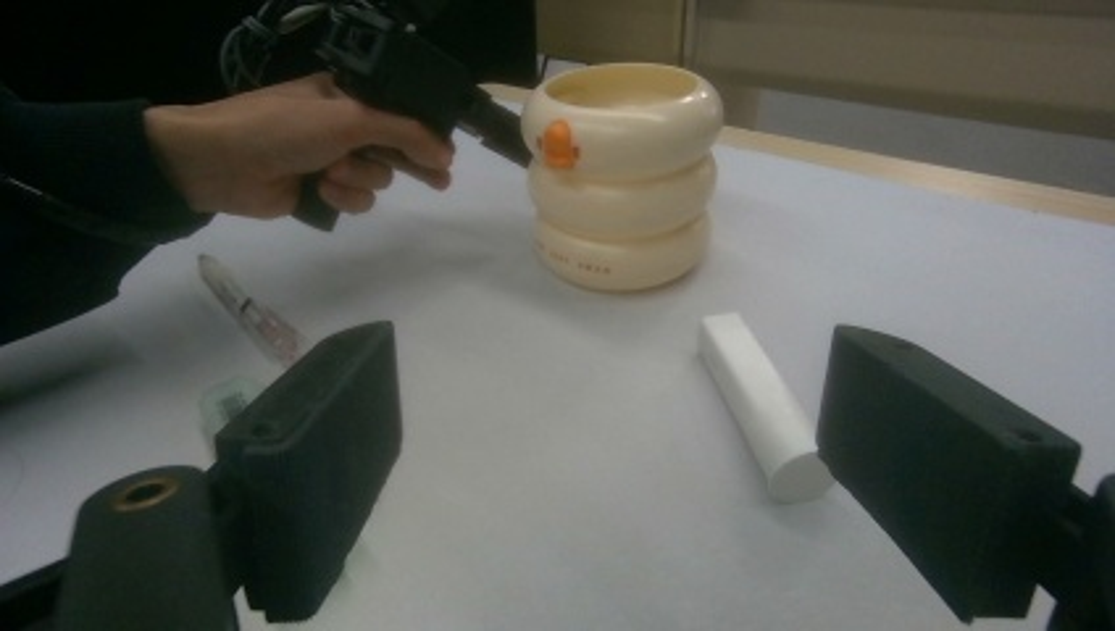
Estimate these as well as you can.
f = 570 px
Can you estimate how wide the eraser near (779, 432) actually is? Give it in metres.
0.021
Of the eraser near (779, 432) and the pen near (277, 337), which has the smaller depth?
eraser
